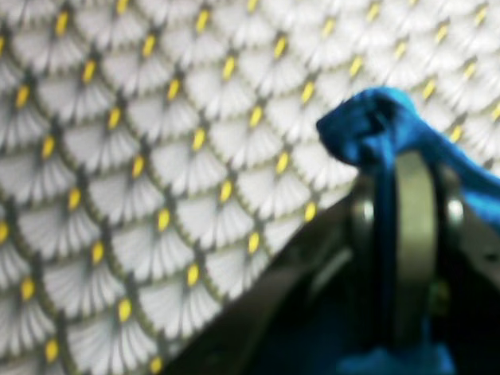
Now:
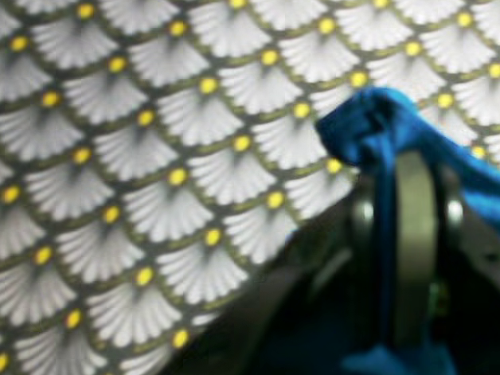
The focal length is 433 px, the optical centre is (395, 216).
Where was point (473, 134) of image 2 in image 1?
hidden
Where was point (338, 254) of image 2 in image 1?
on the gripper
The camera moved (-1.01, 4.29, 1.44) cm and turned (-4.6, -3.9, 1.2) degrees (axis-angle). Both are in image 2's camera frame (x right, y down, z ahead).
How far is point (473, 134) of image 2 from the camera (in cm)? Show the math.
Same point in image 1: hidden, so can't triangulate
Depth ≈ 18.9 cm
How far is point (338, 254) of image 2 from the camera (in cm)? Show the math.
Same point in image 1: it moves with the camera, so can't triangulate
Depth ≈ 9.0 cm
